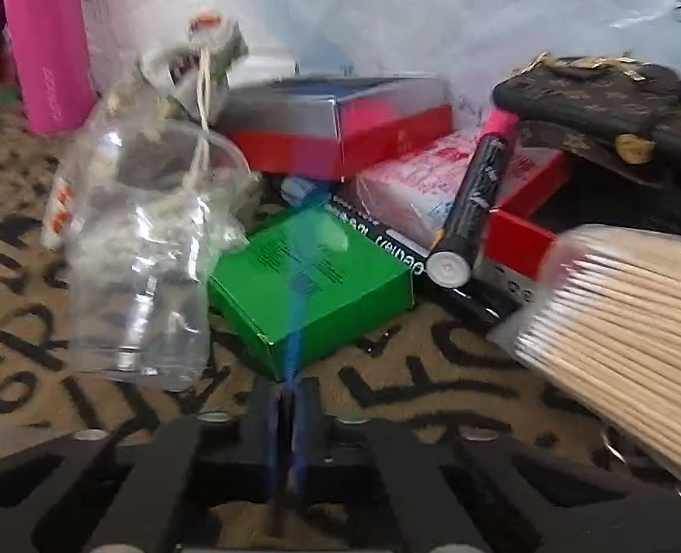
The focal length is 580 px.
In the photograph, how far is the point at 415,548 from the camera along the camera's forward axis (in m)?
0.06

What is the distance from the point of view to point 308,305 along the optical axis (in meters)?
0.19

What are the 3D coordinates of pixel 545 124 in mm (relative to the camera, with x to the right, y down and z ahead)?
(81, -59, 212)

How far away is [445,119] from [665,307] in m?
0.18

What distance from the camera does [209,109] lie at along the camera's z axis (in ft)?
0.76

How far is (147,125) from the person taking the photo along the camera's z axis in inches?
8.78

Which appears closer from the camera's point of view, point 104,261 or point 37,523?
point 37,523

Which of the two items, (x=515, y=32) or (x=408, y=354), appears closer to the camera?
(x=408, y=354)

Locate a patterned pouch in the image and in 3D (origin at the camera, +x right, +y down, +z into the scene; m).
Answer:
[668, 113], at (0.123, -0.059, 0.184)

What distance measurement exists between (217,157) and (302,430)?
0.494 ft

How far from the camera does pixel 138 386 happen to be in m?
0.19

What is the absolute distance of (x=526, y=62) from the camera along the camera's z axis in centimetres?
25.3

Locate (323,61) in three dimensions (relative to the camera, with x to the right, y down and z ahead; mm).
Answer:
(-9, -132, 339)

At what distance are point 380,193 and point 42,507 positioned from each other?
0.629ft

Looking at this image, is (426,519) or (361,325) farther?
(361,325)

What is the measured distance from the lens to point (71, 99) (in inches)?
15.70

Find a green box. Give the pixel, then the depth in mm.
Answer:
[311, 285], 196 mm

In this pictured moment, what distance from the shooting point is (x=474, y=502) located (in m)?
0.08

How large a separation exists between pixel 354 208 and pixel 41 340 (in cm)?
13.9
